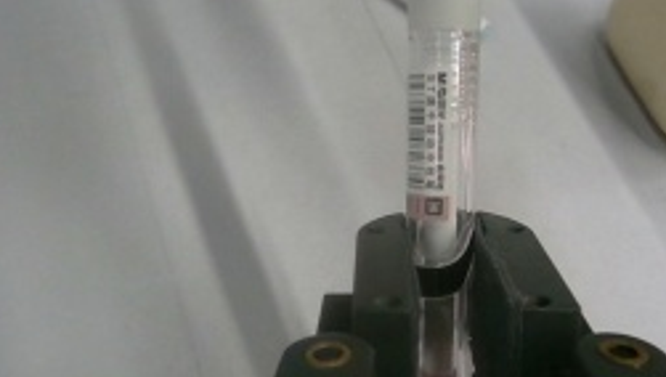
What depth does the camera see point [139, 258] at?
Roughly 6.0 in from the viewpoint.
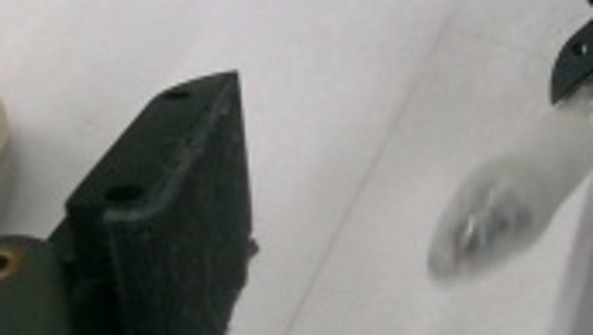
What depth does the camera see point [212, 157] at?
Roughly 4.0 in from the viewpoint.
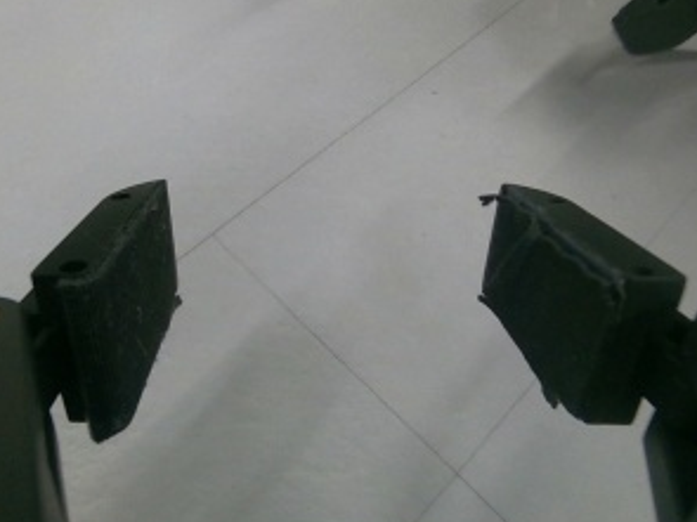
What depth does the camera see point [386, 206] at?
Roughly 6.4 in from the viewpoint.
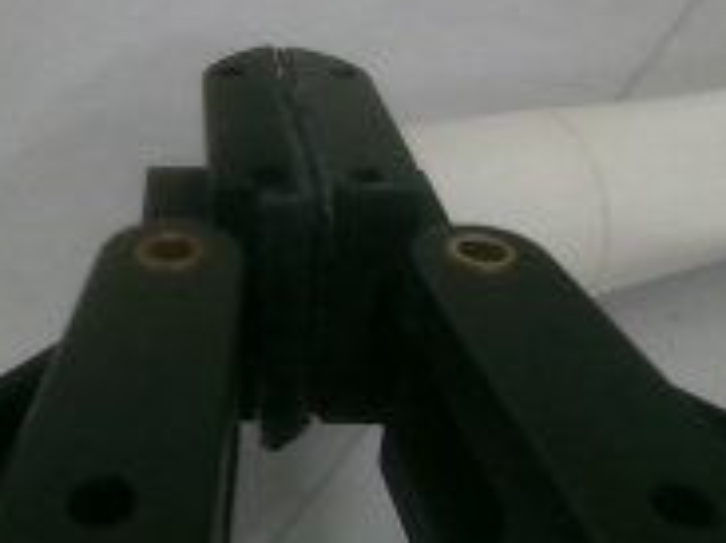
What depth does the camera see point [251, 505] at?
Roughly 4.1 in from the viewpoint.
